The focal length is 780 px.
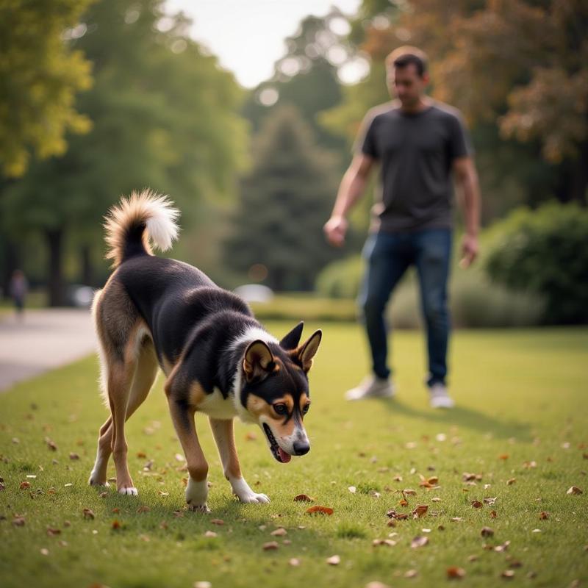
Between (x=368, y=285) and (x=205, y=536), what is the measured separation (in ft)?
16.7

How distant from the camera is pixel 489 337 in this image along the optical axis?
19234 millimetres

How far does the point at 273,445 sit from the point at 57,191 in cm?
3039

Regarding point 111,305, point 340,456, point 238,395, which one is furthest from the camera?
point 340,456

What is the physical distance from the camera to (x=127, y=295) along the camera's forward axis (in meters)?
4.93

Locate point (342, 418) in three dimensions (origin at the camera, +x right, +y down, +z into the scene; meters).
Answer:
(0.47, 1.20, 7.56)

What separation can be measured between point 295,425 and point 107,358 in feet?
4.90

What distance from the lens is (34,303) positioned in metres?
45.9

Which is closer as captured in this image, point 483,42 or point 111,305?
point 111,305

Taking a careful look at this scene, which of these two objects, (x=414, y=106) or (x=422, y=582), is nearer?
(x=422, y=582)

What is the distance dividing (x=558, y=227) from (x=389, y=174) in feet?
49.1

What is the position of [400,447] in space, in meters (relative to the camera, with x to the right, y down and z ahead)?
(0.84, 1.20, 6.14)

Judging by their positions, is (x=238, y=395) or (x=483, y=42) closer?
(x=238, y=395)

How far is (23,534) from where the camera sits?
354 cm

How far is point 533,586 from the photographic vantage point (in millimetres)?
3111

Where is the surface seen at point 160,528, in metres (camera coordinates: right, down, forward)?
(-0.64, 1.12, 3.73)

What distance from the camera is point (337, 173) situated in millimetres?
58719

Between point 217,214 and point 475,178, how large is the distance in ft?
161

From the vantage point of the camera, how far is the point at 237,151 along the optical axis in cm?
3909

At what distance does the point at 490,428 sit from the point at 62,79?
12.3 meters

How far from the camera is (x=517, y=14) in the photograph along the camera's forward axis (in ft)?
71.1

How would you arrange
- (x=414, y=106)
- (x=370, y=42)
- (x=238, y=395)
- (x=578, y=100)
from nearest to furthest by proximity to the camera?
(x=238, y=395)
(x=414, y=106)
(x=578, y=100)
(x=370, y=42)

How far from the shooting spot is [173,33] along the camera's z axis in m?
37.4
